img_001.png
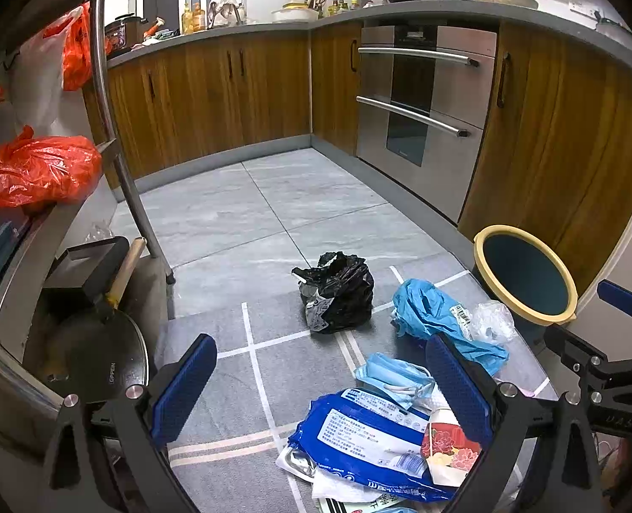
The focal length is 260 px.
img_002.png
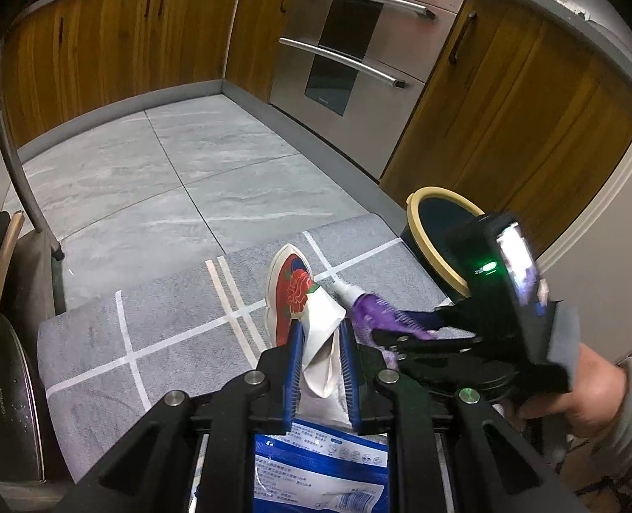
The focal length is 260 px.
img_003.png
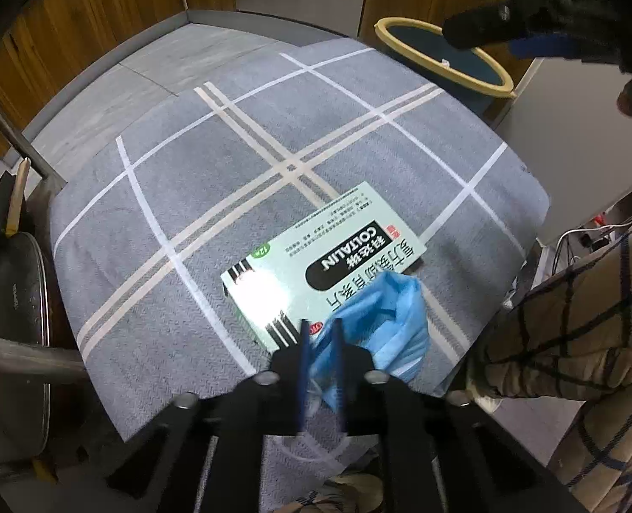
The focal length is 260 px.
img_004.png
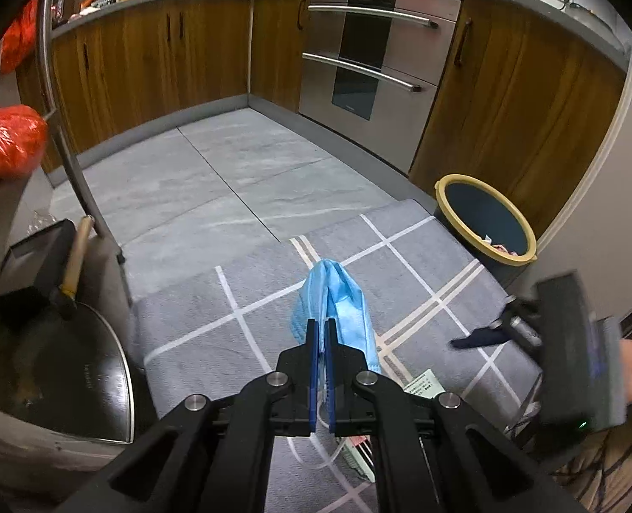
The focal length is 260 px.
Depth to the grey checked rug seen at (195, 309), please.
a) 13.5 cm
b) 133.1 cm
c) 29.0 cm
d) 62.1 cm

c)

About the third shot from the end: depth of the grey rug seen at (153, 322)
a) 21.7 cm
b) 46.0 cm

a)

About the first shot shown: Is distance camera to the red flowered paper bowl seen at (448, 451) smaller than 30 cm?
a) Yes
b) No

a)

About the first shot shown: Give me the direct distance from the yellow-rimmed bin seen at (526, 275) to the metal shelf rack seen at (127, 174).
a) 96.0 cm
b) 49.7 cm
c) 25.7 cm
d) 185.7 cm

a)

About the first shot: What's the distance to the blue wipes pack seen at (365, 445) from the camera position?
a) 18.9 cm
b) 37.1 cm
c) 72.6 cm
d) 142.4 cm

a)

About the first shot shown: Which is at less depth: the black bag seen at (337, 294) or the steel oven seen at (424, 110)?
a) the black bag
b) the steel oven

a)

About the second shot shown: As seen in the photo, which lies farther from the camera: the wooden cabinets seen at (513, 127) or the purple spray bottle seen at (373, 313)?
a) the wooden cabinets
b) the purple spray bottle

a)

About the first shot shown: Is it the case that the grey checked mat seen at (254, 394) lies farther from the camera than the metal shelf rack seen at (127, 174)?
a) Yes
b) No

b)

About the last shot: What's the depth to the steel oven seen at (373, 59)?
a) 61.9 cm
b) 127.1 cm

a)

